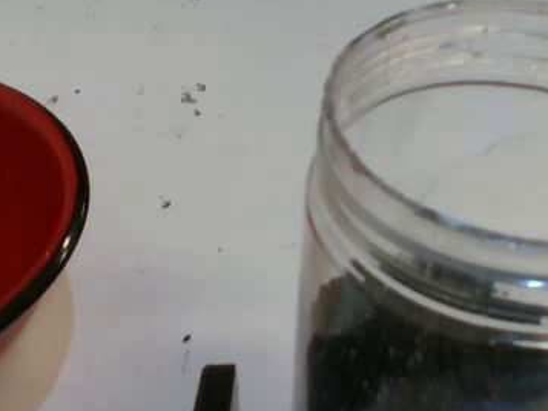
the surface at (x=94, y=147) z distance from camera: 41 cm
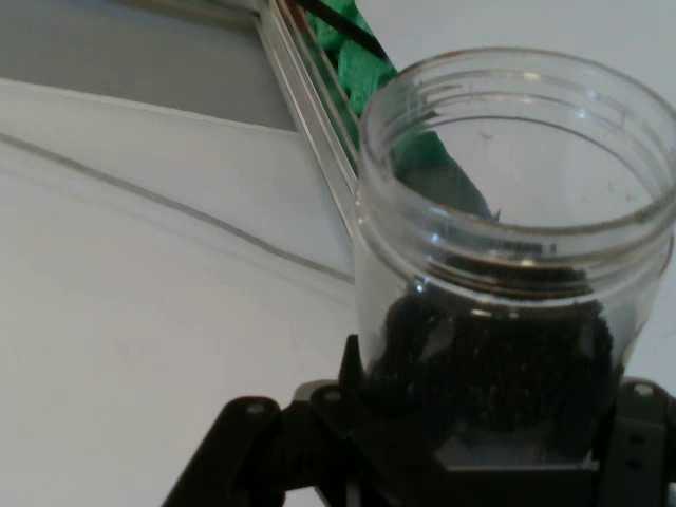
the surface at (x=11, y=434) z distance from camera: 45 cm
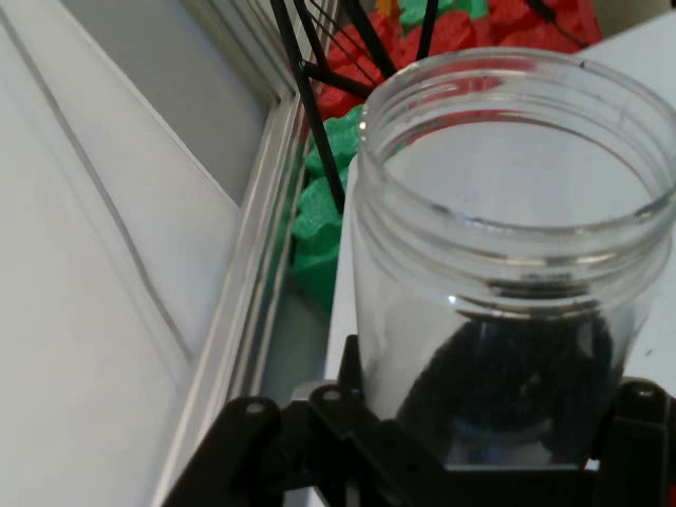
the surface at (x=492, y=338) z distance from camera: 12 cm
